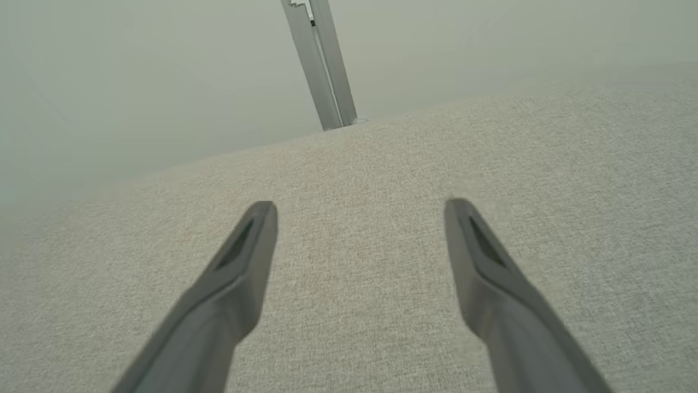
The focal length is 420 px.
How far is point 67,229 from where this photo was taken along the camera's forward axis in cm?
42.9

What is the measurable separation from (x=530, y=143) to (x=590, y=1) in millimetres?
375

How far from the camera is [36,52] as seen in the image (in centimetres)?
66.7

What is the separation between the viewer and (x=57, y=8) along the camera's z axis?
24.60 inches

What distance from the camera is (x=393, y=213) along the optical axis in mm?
323

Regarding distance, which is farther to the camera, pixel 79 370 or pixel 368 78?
pixel 368 78

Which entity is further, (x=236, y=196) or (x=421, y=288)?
(x=236, y=196)

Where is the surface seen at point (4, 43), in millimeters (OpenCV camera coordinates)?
(-568, -253, 657)

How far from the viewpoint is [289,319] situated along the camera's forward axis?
0.267 metres

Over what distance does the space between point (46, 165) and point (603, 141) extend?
0.923m

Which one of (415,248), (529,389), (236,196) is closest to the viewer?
(529,389)

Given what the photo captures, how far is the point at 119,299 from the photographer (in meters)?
0.321

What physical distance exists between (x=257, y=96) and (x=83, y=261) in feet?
1.347

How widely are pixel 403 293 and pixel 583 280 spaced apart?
103 millimetres

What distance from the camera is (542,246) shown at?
0.266m

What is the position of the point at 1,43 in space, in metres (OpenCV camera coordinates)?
(-0.576, -0.252, 0.659)

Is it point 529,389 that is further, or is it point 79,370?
point 79,370

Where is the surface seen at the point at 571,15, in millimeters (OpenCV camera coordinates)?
(323, -262, 595)

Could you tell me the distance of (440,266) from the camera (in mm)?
270

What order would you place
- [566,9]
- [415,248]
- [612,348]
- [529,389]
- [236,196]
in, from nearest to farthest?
[529,389] → [612,348] → [415,248] → [236,196] → [566,9]

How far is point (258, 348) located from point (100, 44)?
631 millimetres

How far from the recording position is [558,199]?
296mm

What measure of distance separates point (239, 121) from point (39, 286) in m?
0.436
